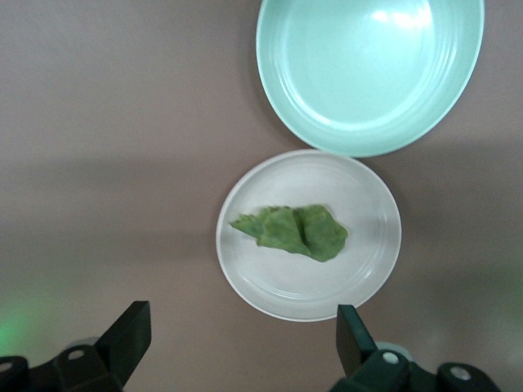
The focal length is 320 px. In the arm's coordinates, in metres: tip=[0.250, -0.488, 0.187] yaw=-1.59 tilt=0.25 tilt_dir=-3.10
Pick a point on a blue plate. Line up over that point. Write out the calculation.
Blue plate: at (362, 75)
Spot straight below the gripper: (251, 200)
Offset right in the image ~ 0.110 m
Offset up in the image ~ 0.122 m
Image right, in the arm's axes = (cos(yaw), sin(yaw)) = (cos(-1.59), sin(-1.59)) = (-0.019, -1.000)
Image up, in the arm's axes = (-sin(yaw), cos(yaw)) = (1.000, -0.019)
Move = offset right * image right + offset up * image up = 0.110 * (-0.019, -1.000) + 0.122 * (1.000, -0.019) = (0.120, -0.112) m
New position = tip + move = (0.250, -0.488) + (0.120, -0.112) = (0.370, -0.600) m
Length of the move = sqrt(0.120**2 + (-0.112)**2) = 0.164 m
Lined up before moving (within 0.02 m)? 0.164 >= 0.02, so no
